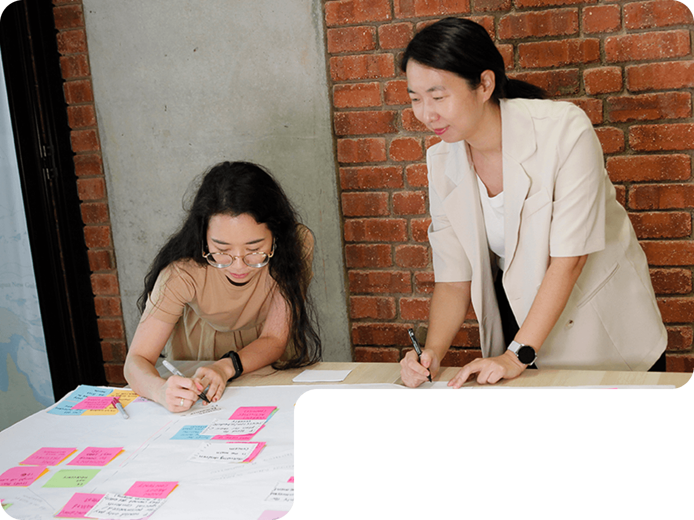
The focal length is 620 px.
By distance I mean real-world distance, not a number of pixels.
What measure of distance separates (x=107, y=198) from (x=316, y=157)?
87cm

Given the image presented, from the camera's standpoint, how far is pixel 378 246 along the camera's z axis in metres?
2.22

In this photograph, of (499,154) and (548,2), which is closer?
(499,154)

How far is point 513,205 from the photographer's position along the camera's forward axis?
1.37 m

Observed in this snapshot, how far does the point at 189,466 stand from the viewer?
106 cm

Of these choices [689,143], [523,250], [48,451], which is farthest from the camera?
[689,143]

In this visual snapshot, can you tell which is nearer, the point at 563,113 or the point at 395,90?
the point at 563,113

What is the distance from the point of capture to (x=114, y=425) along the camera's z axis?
1271mm

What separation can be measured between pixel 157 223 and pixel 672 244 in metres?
1.82

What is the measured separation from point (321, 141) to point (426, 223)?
47 centimetres

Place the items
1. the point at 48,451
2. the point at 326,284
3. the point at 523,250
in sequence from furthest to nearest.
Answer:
the point at 326,284 > the point at 523,250 > the point at 48,451

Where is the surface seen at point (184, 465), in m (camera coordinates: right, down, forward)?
(-0.28, 0.35, 1.07)

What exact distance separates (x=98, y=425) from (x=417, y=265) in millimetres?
1249

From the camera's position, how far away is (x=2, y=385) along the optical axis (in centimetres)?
214

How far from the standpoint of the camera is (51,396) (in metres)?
2.38

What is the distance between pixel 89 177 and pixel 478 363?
179cm

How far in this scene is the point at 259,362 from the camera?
1521mm

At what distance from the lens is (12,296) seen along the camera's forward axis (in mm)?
2225

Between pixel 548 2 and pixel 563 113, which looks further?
pixel 548 2

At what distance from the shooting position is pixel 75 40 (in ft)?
7.63

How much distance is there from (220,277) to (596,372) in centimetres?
93

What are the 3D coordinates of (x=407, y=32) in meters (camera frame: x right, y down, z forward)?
(0.20, -0.74, 2.03)

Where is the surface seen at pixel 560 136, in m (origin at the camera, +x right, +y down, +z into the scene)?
(0.45, -0.26, 1.31)
